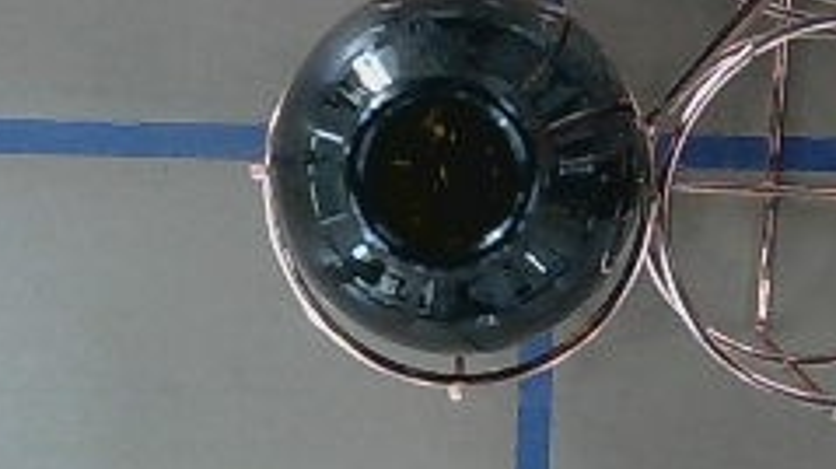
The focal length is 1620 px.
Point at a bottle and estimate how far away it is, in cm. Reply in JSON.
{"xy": [459, 155], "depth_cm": 21.1}
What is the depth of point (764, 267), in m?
0.47
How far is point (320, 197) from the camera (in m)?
0.30
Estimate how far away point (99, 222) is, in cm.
46.6
